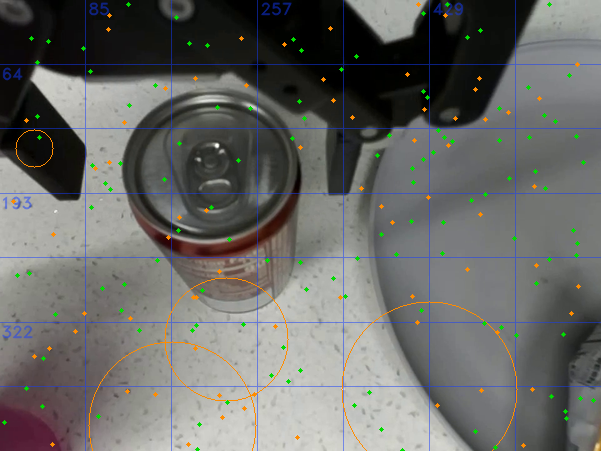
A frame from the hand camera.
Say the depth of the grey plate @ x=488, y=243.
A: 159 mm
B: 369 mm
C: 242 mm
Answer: C
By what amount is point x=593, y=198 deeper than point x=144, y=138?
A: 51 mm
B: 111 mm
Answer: B
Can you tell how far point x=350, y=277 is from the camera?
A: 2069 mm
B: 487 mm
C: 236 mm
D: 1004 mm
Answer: C
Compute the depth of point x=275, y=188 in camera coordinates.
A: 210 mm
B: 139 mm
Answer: B
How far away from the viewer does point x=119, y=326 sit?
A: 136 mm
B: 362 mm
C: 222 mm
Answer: C
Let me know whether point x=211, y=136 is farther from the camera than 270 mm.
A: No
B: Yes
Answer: A
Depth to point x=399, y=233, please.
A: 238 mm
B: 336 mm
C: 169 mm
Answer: A
